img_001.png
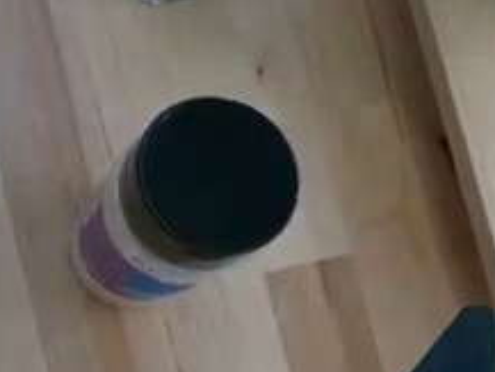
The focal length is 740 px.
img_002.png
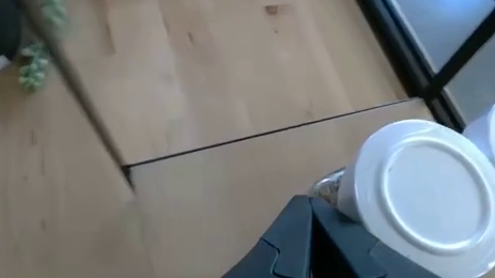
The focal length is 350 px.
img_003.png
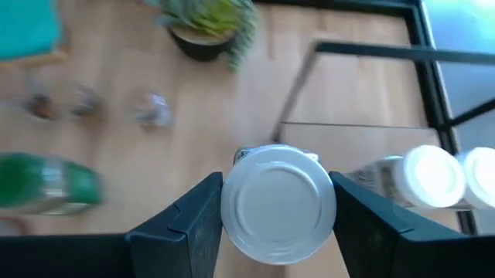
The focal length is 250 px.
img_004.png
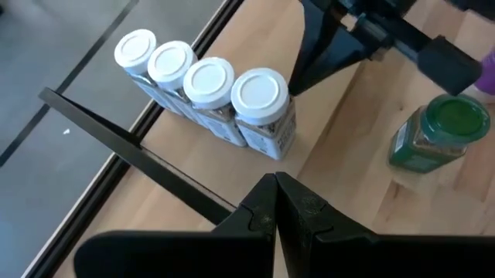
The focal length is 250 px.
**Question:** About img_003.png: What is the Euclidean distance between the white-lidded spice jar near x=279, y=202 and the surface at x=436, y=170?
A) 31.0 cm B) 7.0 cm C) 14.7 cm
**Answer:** C

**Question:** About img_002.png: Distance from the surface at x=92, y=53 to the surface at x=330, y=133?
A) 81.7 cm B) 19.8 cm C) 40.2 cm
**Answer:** B

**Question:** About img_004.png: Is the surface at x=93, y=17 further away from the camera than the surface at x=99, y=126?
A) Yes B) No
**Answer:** A

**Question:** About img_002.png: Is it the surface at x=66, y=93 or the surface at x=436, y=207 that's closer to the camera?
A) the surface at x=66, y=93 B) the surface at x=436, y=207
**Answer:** B

